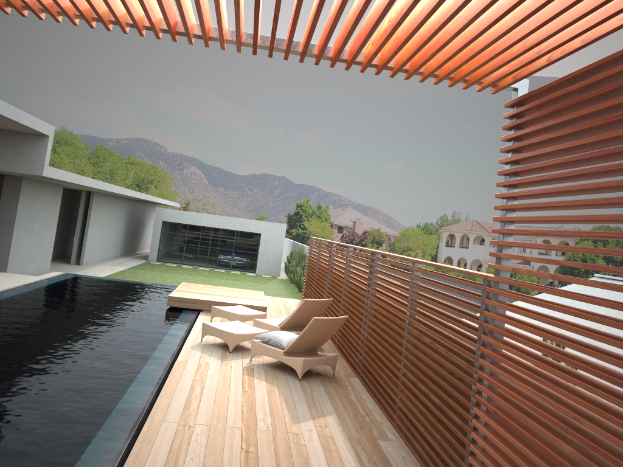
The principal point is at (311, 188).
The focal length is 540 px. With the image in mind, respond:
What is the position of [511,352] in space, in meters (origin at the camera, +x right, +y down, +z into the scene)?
(1.28, 1.05, 3.43)

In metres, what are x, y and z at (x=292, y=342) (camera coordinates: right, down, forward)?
(-0.25, 2.00, 6.96)

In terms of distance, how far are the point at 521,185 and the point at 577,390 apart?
4.56 feet

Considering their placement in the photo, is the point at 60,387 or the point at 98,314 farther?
the point at 98,314

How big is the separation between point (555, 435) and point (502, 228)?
137cm

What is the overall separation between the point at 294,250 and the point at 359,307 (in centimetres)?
1961

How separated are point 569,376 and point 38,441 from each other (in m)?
3.88

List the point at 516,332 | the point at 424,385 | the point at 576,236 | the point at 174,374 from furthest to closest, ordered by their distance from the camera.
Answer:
the point at 174,374 > the point at 424,385 > the point at 516,332 > the point at 576,236

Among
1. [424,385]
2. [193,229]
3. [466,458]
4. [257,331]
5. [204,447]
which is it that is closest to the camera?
[466,458]

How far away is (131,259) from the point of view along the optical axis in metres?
27.2

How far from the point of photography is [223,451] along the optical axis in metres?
4.47

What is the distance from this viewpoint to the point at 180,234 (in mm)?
27873

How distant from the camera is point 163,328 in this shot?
890cm

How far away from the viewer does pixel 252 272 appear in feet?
92.5

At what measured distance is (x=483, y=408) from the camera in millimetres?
3779

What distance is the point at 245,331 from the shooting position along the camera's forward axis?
26.7ft

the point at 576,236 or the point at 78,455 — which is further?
the point at 78,455

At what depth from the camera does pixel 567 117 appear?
318 cm

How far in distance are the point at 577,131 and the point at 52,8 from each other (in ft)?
10.9

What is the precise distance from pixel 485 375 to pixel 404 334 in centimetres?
188

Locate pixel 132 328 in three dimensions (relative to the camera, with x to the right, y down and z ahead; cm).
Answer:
(-284, 223, 856)

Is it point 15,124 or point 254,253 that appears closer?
point 15,124

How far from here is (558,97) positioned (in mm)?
3331
